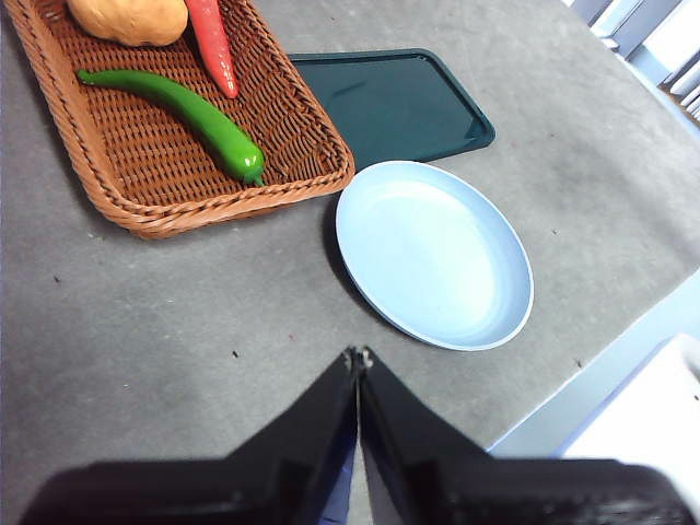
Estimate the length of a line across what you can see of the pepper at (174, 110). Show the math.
True size ≈ 14.3 cm
Opposite edges: (111, 70), (264, 167)
Size in pixels = √((264 - 111)² + (167 - 70)²) = 181 px
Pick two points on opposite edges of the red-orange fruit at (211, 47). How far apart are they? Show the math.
True size ≈ 2.6 cm
Opposite edges: (199, 51), (227, 44)
Size in pixels = √((227 - 199)² + (51 - 44)²) = 29 px
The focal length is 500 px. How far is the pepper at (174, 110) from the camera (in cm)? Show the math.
Depth = focal length · true size / size in pixels = 500 · 14.3 / 181 = 39.5 cm
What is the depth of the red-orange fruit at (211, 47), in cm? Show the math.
Depth = focal length · true size / size in pixels = 500 · 2.6 / 29 = 44.8 cm
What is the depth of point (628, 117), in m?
0.807
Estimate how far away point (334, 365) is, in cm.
11.6
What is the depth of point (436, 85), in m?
0.621
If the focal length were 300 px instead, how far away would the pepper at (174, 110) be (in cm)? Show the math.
Depth = focal length · true size / size in pixels = 300 · 14.3 / 181 = 23.7 cm
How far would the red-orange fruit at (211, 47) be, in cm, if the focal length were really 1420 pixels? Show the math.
Depth = focal length · true size / size in pixels = 1420 · 2.6 / 29 = 127.3 cm
